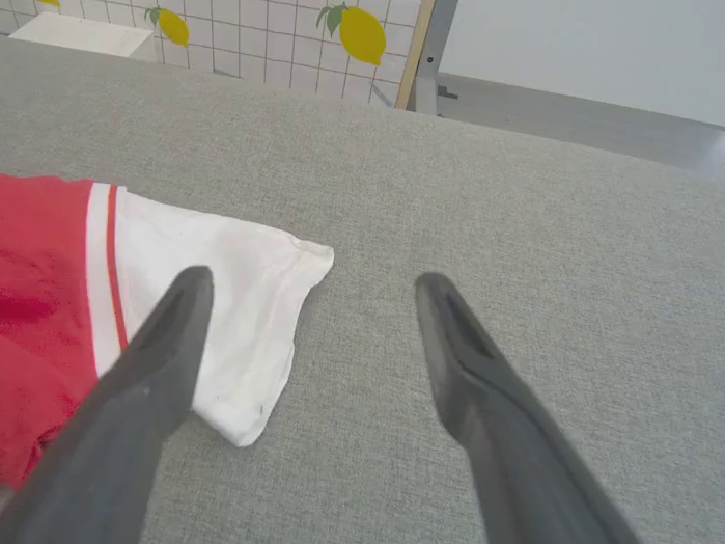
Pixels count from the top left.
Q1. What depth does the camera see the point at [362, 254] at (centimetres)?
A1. That's 28.5 centimetres.

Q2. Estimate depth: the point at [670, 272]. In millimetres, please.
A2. It's 333 millimetres away.

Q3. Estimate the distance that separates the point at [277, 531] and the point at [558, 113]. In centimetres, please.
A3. My estimate is 113.9 centimetres.

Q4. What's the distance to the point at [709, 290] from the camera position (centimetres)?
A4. It's roughly 33.1 centimetres from the lens.

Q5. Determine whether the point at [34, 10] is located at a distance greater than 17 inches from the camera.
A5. Yes.

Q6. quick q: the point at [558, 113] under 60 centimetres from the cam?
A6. No.

